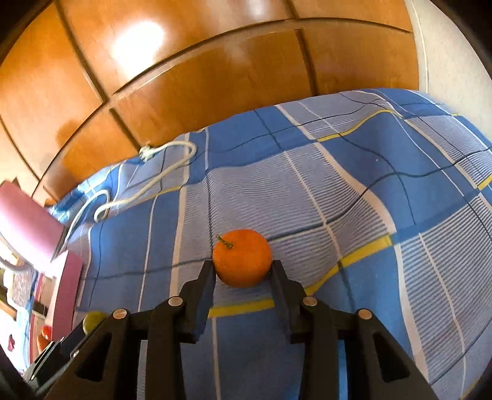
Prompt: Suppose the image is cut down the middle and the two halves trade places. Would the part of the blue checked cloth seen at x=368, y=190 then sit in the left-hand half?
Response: yes

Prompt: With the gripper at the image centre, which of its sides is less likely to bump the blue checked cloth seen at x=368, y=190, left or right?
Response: left

